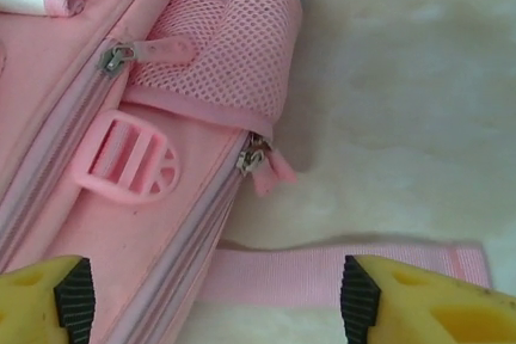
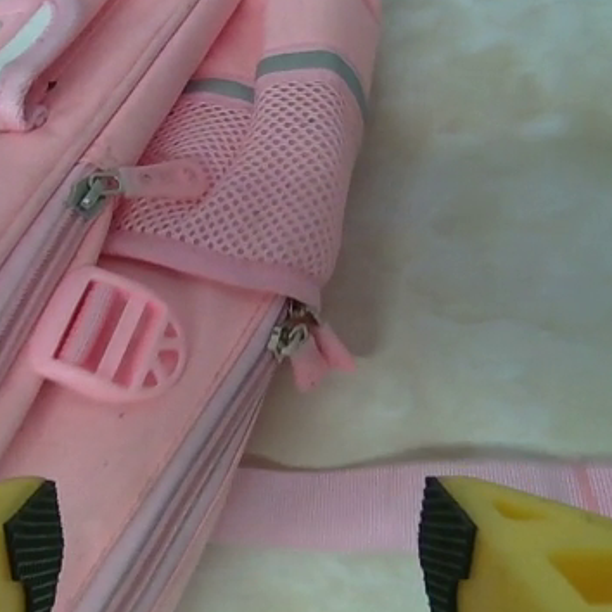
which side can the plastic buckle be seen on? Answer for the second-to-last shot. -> Left
